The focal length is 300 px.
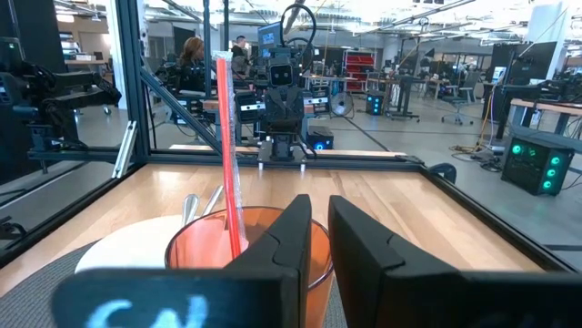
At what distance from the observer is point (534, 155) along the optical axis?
2876 millimetres

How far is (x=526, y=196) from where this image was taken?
2.856 metres

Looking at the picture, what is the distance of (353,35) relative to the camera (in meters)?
4.612

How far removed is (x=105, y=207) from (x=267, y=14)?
161.80 inches

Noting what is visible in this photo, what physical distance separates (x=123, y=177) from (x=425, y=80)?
5.027m

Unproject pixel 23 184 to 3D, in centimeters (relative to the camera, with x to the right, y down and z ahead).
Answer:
(-209.3, 17.1, 229.2)

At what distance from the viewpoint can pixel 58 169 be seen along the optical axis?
8.574 ft

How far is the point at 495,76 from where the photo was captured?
3.637 meters

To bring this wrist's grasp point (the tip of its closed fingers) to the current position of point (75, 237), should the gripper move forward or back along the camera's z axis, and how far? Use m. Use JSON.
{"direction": "forward", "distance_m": 0.337}

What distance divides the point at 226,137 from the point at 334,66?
4.727 m

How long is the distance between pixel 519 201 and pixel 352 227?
3.441 metres

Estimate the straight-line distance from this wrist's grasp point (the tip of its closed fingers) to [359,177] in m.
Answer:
0.679

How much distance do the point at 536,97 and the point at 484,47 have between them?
1.991 metres

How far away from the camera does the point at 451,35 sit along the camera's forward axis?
4646mm

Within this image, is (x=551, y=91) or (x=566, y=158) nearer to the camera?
(x=566, y=158)

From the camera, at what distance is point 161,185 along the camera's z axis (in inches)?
25.73

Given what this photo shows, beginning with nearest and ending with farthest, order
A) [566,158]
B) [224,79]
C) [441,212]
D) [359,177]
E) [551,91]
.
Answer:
[224,79], [441,212], [359,177], [566,158], [551,91]

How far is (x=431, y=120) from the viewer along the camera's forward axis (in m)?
4.896

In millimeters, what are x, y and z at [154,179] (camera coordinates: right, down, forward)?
(-313, 40, 681)

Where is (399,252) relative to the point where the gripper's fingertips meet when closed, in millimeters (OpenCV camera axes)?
(14, 1, -45)

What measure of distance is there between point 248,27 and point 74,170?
2784 millimetres

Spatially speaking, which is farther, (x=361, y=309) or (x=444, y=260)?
(x=444, y=260)

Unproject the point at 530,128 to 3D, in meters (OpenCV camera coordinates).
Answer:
(2.729, -0.391, 3.286)

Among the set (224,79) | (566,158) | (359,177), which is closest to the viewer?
(224,79)

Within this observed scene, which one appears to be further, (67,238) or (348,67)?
(348,67)

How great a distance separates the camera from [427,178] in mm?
777

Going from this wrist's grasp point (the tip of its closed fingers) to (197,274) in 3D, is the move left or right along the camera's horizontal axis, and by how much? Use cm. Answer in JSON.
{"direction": "left", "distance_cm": 2.1}
